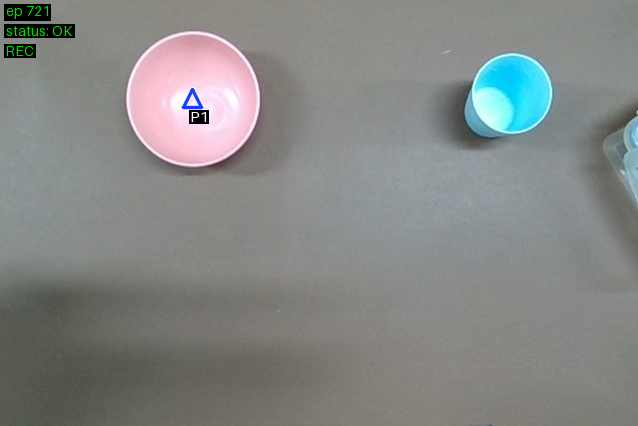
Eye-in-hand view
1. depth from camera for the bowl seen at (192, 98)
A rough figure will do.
566 millimetres
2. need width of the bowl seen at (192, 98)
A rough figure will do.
133 millimetres
